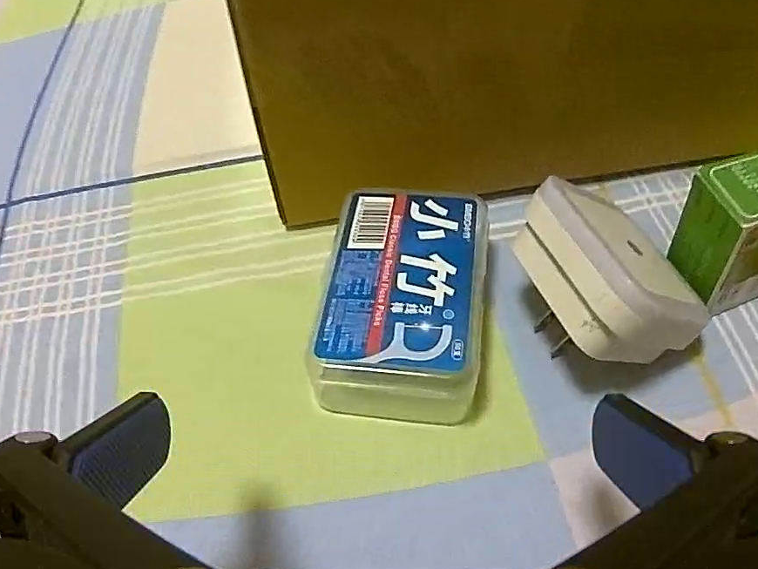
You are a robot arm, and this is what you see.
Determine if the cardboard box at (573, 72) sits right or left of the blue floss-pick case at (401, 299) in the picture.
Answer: right
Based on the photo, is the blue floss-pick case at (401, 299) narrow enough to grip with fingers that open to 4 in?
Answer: yes
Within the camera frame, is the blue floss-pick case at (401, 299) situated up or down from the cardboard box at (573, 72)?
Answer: down
